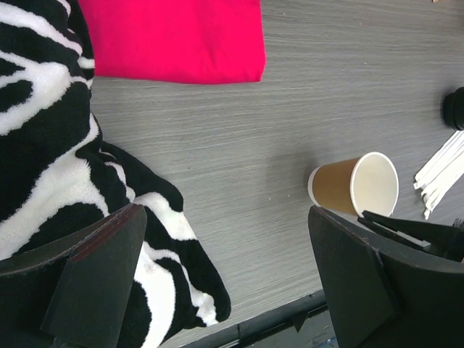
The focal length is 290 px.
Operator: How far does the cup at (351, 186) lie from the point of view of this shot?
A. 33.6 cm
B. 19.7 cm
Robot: A
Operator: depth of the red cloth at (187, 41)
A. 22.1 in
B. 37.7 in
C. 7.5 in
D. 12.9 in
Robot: D
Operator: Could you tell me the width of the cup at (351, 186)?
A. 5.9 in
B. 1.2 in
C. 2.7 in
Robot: C
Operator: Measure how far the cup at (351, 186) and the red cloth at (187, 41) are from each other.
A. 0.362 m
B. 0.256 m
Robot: B
